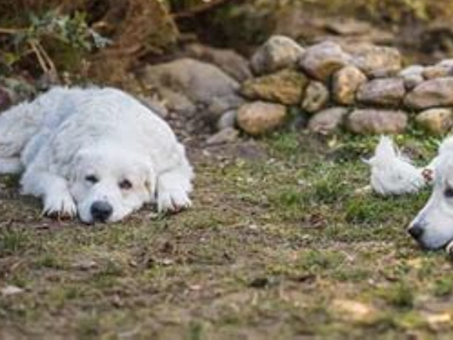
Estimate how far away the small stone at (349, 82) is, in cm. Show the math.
Opposite edges: (357, 66), (336, 102)
Physical size ≈ 31.1 cm
Apparent size = √((357 − 336)² + (102 − 66)²) = 42 px
Focal length ≈ 950 px
Depth = focal length × physical size ÷ apparent size = 950 × 31.1 ÷ 42 = 703.5 cm
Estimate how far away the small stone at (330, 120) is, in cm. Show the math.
Opposite edges: (306, 125), (346, 116)
Physical size ≈ 29.9 cm
Apparent size = √((346 − 306)² + (125 − 116)²) = 41 px
Depth = focal length × physical size ÷ apparent size = 950 × 29.9 ÷ 41 = 692.8 cm
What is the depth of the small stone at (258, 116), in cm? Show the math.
Opposite edges: (235, 116), (287, 116)
Physical size ≈ 39.3 cm
Apparent size = 287 − 235 = 52 px
Depth = focal length × physical size ÷ apparent size = 950 × 39.3 ÷ 52 = 718.0 cm
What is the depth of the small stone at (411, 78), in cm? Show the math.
Opposite edges: (402, 81), (424, 68)
Physical size ≈ 19.1 cm
Apparent size = √((424 − 402)² + (81 − 68)²) = 26 px
Depth = focal length × physical size ÷ apparent size = 950 × 19.1 ÷ 26 = 697.9 cm
